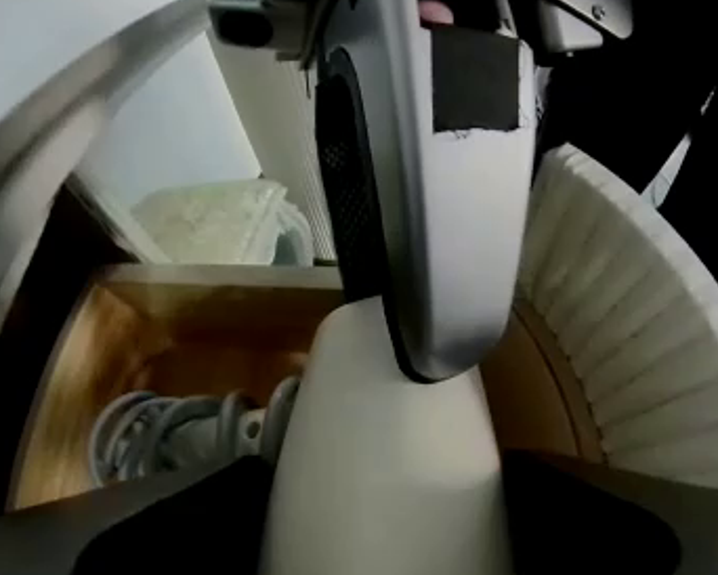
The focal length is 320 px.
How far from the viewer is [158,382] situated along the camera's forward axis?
22.8 cm

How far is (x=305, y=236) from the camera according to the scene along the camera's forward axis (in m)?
0.653

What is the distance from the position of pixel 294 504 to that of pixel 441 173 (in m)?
0.076

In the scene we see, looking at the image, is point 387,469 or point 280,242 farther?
point 280,242

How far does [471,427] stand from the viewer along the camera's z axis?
0.257 feet

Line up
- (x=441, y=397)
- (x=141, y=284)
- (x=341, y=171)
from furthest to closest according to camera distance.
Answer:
(x=141, y=284), (x=341, y=171), (x=441, y=397)

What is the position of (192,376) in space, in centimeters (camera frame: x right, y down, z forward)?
(-13.3, 7.0, 23.2)

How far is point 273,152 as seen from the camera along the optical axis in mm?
637

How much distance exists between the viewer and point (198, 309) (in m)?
0.204

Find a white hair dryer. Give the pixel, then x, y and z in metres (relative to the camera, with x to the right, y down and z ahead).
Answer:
[387, 460], at (0.006, 0.040, 0.067)

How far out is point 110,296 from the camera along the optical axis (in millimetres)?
196

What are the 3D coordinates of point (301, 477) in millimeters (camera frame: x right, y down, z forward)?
(-15, 46, 70)

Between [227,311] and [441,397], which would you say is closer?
[441,397]

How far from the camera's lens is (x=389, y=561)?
0.048m

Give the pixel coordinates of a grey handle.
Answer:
(404, 122)

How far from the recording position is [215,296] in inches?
7.44

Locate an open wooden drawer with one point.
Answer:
(70,374)

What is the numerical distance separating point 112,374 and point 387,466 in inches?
9.19

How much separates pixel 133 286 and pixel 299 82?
19.36 inches

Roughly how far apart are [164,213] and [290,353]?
0.454 m
